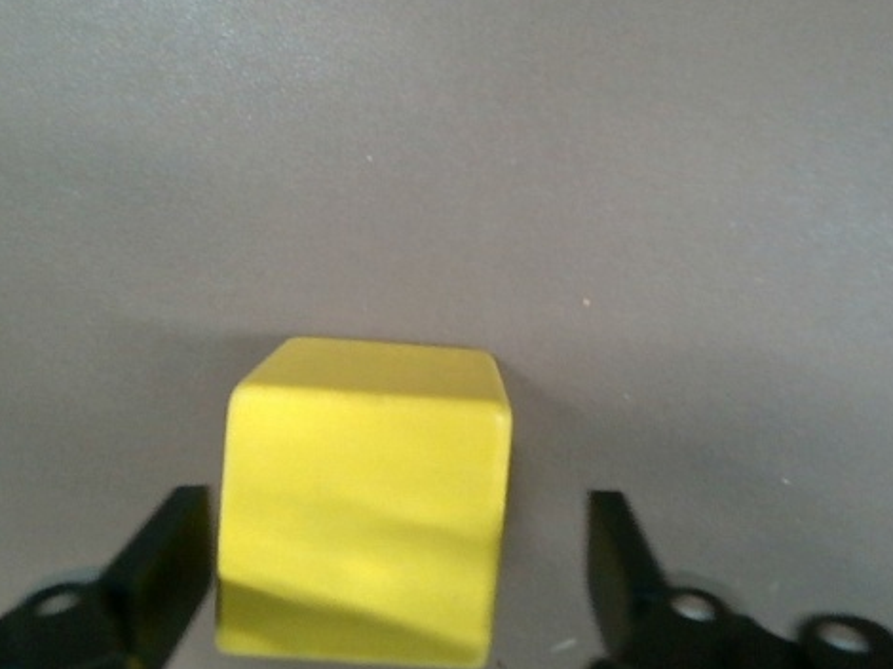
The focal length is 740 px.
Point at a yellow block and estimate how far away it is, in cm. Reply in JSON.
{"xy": [367, 447], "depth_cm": 13.2}
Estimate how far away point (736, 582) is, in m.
0.182
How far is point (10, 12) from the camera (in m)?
0.170
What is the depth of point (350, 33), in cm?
17.1
